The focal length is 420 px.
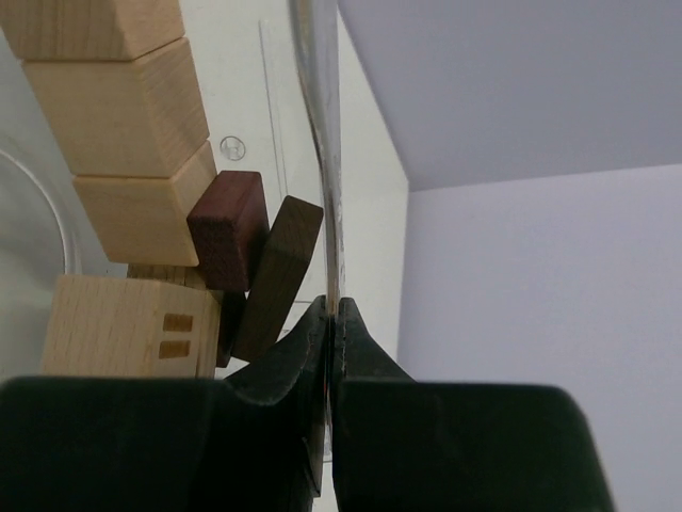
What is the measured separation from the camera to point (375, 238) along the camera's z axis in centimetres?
52.5

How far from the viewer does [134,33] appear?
0.285ft

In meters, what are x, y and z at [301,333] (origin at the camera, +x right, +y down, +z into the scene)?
(-0.012, 0.020, 0.106)

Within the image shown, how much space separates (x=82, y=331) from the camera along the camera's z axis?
0.322ft

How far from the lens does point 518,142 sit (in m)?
0.601

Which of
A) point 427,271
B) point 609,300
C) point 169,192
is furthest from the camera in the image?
point 427,271

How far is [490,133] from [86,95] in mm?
580

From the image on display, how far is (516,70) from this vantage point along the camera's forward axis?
1.616 feet

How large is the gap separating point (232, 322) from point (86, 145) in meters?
0.073

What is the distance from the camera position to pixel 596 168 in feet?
2.058

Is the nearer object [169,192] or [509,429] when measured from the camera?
[509,429]

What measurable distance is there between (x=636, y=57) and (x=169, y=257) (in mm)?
546

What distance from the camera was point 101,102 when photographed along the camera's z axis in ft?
0.304

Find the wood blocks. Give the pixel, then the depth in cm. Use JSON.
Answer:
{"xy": [117, 117], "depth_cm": 9.5}

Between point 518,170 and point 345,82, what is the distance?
336 millimetres

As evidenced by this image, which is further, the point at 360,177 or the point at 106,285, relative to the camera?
the point at 360,177

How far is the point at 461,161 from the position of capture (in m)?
0.654

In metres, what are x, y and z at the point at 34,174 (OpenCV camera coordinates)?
(-0.120, -0.030, 0.157)
